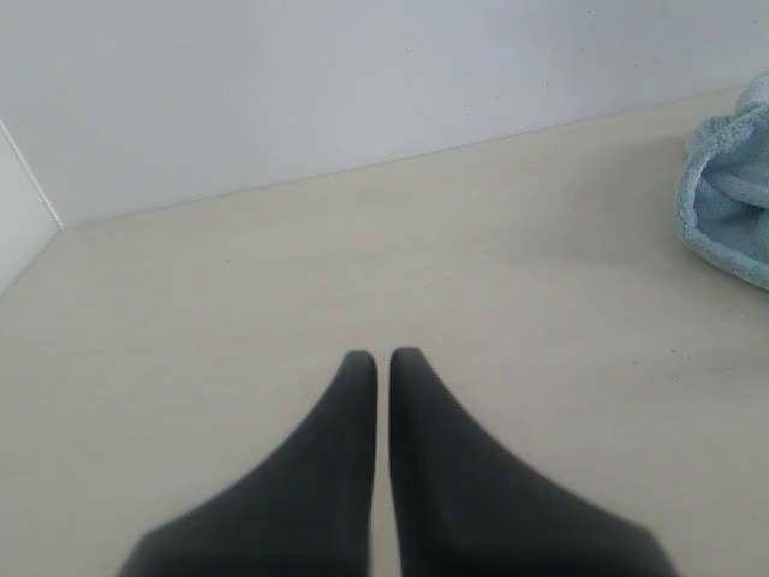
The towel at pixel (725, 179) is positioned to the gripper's right.
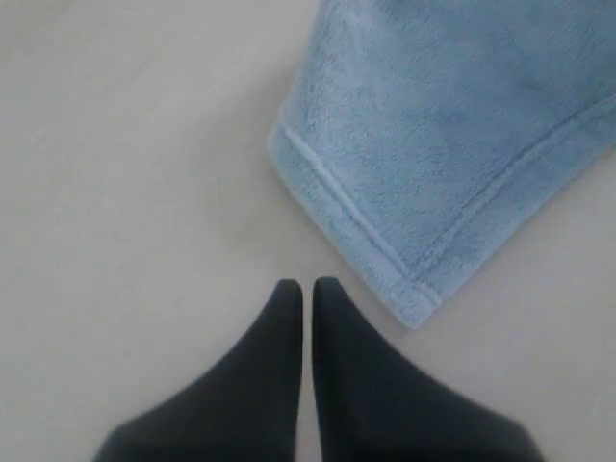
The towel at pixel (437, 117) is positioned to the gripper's right.
